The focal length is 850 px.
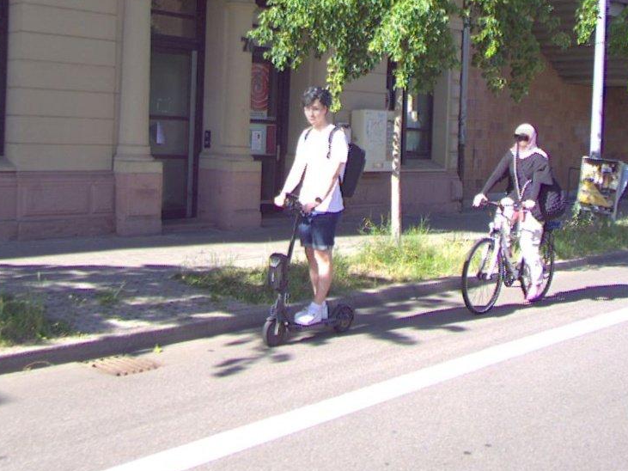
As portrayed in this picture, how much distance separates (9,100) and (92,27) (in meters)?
1.40

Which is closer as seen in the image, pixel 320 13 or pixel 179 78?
pixel 320 13

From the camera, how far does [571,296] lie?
31.5 feet

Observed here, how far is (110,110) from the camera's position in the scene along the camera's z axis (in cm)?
1096

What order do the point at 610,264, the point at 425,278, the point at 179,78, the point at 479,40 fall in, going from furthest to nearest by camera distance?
the point at 179,78 > the point at 610,264 > the point at 479,40 > the point at 425,278

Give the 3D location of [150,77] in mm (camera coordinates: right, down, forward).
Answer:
(-2201, -2029, 11156)

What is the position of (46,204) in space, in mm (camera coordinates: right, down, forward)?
(-3333, -355, 10337)

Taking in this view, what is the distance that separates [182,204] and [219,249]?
235 centimetres

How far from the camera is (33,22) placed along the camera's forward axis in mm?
9985

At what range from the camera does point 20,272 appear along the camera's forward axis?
8284mm

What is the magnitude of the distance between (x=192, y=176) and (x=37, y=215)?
3039 mm

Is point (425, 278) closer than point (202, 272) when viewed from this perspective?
No

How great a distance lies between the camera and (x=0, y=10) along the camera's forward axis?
33.0 feet

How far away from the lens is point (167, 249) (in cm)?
1024

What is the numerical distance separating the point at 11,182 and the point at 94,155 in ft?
4.08

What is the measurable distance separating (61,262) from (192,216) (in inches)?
156

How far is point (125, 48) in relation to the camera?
1102 centimetres

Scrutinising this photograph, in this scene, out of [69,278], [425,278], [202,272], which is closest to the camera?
[69,278]

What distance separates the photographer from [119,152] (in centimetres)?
1109

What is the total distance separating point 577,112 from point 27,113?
54.9ft

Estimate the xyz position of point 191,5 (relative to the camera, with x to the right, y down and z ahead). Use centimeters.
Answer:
(-192, -345, 1298)

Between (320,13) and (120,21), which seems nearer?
(320,13)

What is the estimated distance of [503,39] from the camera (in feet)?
36.8
